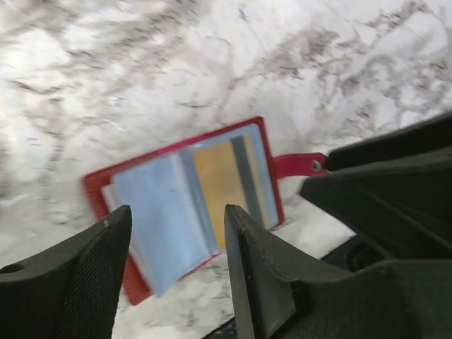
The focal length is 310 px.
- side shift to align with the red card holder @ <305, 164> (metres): right 0.104
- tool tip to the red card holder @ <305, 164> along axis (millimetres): 91
